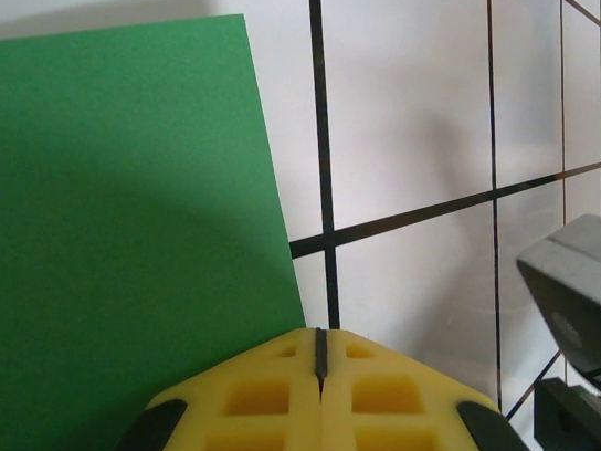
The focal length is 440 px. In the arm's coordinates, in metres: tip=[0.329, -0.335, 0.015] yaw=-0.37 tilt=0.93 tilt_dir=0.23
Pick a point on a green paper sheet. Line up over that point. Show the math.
Green paper sheet: pixel (126, 253)
Going straight down, the gripper lands at: (300, 345)
Gap right in the image ≈ -0.040 m
Gap up in the image ≈ 0.024 m
Image right, in the arm's axes = (cos(yaw), sin(yaw)) = (cos(-0.37), sin(-0.37)) = (0.932, -0.362)
Image up, in the arm's axes = (-sin(yaw), cos(yaw)) = (0.362, 0.932)
Move = gap right · image right + gap up · image up = -0.040 · (0.932, -0.362) + 0.024 · (0.362, 0.932) = (-0.029, 0.037) m
New position = tip + move = (0.329, -0.335) + (-0.029, 0.037) = (0.300, -0.298) m
Distance to move = √((-0.029)² + 0.037²) = 0.047 m
Lined up to begin with (within 0.02 m)? 0.047 ≥ 0.02, so no
